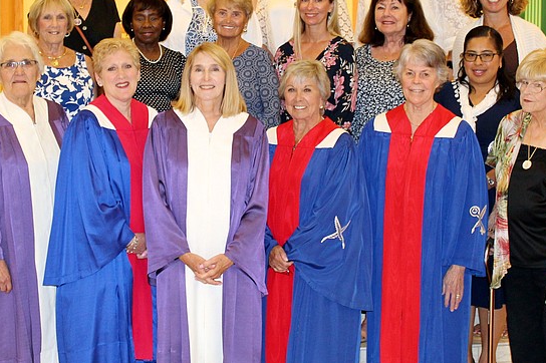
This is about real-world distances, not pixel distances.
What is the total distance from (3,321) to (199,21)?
1.98m

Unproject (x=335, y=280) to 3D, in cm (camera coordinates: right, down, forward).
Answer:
(25, 40, 361)

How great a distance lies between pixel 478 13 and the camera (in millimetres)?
4763

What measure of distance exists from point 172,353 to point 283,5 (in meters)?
2.25

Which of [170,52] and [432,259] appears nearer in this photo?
[432,259]

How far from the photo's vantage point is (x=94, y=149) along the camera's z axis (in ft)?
11.6

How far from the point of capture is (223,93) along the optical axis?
11.7 feet

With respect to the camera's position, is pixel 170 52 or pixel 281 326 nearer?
pixel 281 326

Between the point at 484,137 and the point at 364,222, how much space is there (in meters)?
0.81

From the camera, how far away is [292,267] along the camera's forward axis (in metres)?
3.70

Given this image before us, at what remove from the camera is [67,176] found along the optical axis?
3529 mm

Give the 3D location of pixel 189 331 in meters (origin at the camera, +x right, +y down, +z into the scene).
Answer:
(-0.33, 0.60, 3.56)

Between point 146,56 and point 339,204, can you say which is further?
point 146,56

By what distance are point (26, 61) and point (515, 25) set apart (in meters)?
2.52

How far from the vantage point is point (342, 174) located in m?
3.61

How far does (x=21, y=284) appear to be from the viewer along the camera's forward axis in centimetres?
361

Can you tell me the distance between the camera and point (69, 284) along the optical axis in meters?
3.58

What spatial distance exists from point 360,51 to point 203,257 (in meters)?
1.38

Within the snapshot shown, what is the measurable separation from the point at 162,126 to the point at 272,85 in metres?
0.83

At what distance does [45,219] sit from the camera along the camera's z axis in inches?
145

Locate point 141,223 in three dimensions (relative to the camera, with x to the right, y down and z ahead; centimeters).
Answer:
(-54, 17, 365)
